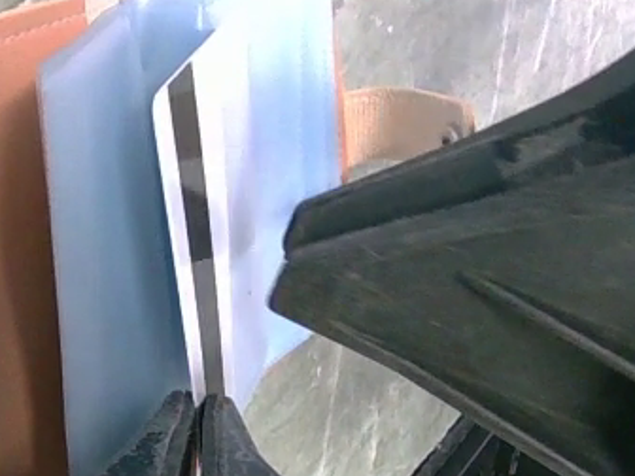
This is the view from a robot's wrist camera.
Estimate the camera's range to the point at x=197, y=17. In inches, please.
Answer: 6.0
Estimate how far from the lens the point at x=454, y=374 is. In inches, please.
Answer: 5.6
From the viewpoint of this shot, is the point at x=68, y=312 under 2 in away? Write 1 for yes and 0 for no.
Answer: 0
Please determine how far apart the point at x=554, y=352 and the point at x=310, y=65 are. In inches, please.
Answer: 3.7
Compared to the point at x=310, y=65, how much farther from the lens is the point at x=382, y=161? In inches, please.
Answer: 1.6
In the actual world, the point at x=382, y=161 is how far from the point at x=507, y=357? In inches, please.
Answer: 4.1
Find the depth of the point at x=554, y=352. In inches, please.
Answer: 5.5
